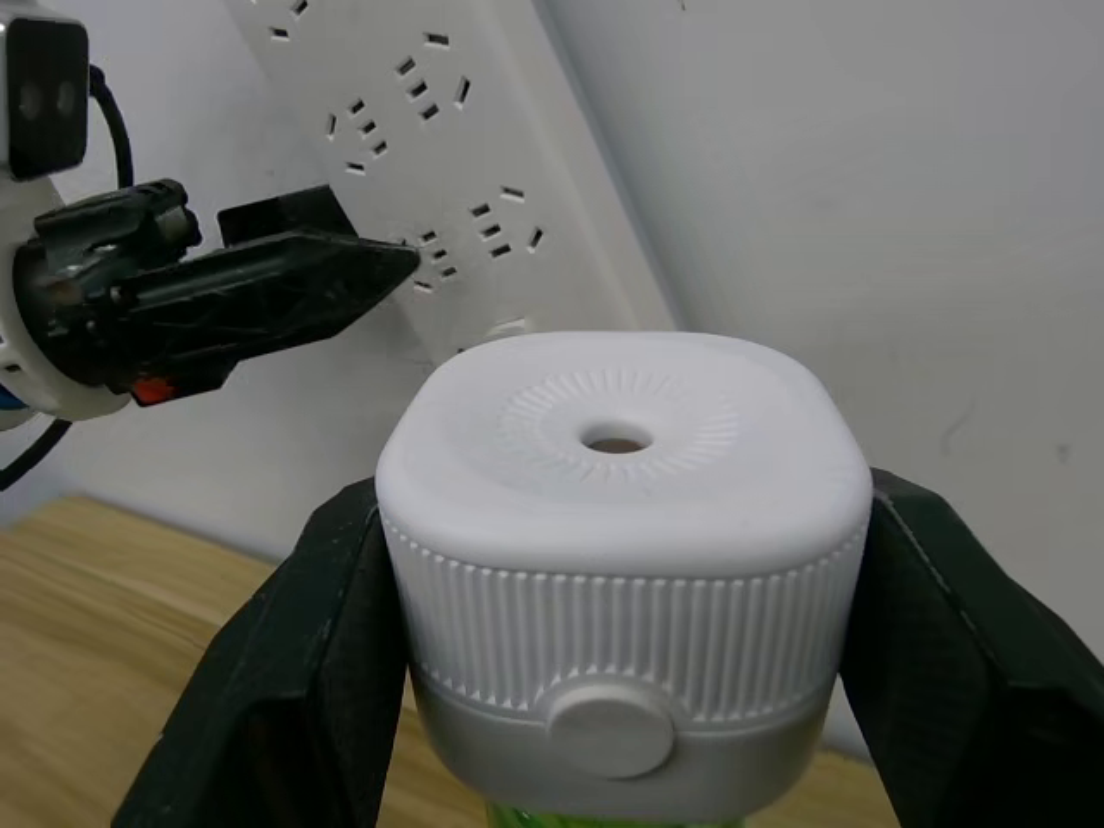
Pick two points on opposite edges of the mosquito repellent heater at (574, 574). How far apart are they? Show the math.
True size ≈ 4.9 cm
Opposite edges: (393, 571), (855, 581)
Apparent size = √((855 − 393)² + (581 − 571)²) = 462 px
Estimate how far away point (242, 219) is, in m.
0.241
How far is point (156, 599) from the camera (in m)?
0.457
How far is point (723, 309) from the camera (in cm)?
23.5
